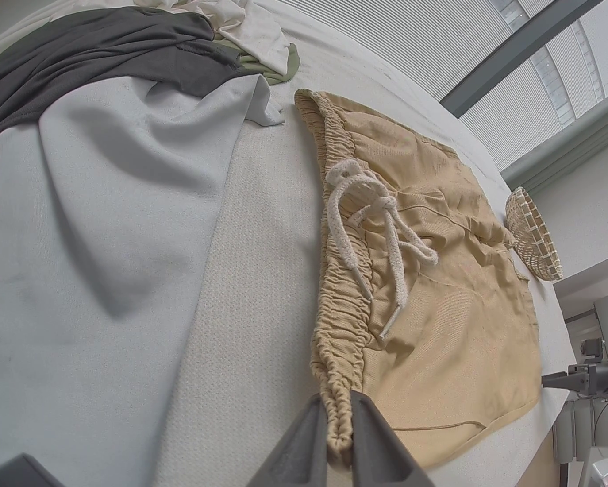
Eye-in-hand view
The point at (221,239) lies at roughly 0.14 m from the camera.
The point at (270,115) sits 0.20 m from the camera.
The point at (464,226) appears at a camera distance of 0.23 m.
From where the picture was taken, the point at (328,327) is about 0.10 m away.
The scene depth at the point at (459,100) is 1.06 m.
The distance from the camera to the point at (427,253) is 0.14 m.
The point at (222,408) has a depth from the camera of 0.09 m.
